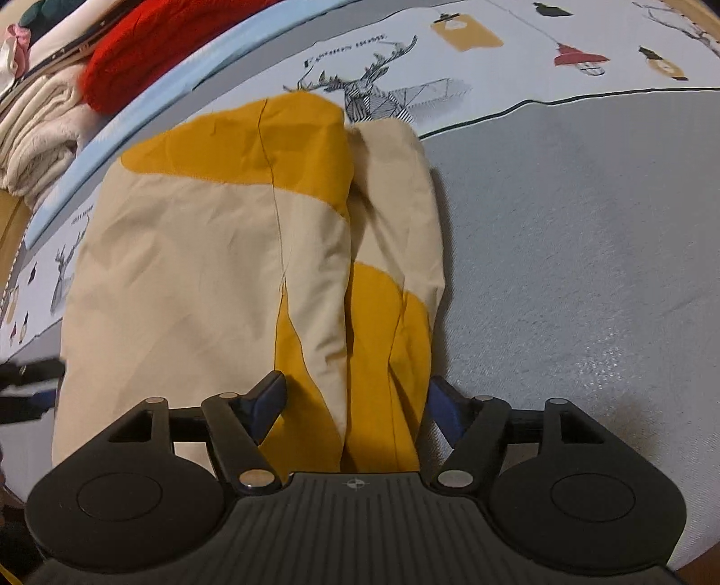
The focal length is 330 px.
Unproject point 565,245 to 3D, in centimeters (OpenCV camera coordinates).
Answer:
(12.8, -3.5, 17.8)

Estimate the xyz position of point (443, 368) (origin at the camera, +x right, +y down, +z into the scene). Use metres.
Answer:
(0.048, 0.037, 0.180)

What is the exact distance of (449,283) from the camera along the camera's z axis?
19.8 centimetres

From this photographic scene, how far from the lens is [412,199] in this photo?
18.2cm

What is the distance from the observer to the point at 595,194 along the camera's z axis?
0.180 metres

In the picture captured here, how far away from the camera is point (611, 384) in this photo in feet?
0.461

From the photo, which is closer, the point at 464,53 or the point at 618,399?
the point at 618,399

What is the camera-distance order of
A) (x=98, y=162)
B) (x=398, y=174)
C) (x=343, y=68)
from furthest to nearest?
1. (x=98, y=162)
2. (x=343, y=68)
3. (x=398, y=174)

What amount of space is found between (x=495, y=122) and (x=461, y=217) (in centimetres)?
10.4

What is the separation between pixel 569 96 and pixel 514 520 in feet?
1.073

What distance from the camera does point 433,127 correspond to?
0.253 m

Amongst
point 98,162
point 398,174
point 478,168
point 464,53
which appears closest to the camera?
point 398,174

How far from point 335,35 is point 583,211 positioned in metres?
0.461

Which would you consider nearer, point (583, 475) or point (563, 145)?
point (583, 475)

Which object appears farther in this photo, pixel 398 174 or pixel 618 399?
pixel 398 174

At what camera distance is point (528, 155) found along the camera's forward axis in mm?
210

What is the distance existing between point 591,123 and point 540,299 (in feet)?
0.569

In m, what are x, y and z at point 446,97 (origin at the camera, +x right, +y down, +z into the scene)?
(0.082, -0.189, 0.263)

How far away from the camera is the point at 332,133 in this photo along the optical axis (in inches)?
6.95

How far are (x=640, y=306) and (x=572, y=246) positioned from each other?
0.191 feet

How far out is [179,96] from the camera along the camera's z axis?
0.543m

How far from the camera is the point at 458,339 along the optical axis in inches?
7.22

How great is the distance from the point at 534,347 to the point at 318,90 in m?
0.355
